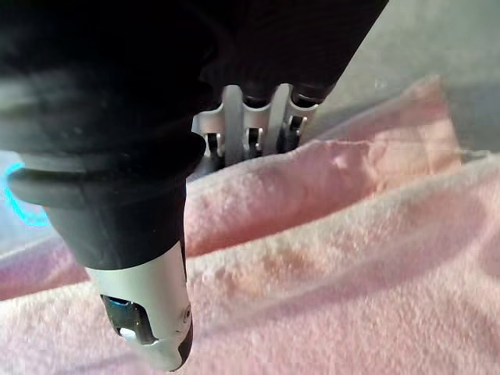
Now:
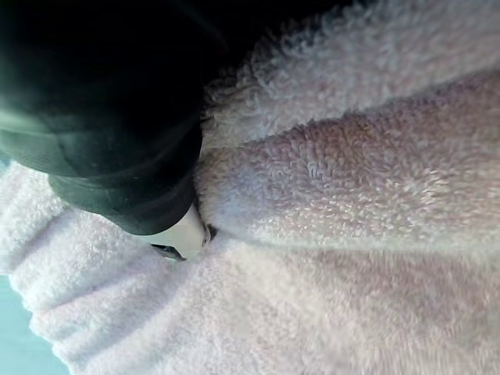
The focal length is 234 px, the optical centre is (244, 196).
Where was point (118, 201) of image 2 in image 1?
moved
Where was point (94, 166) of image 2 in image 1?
on the gripper
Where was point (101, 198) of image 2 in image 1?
moved
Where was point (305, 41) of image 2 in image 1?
out of view
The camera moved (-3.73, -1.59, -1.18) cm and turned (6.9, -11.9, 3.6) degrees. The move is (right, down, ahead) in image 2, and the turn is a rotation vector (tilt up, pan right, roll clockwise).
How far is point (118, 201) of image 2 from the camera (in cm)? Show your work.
Same point in image 1: it moved, so can't triangulate
Estimated depth ~ 6.6 cm
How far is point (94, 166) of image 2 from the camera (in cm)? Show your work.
Same point in image 1: it moves with the camera, so can't triangulate
Estimated depth ~ 6.3 cm
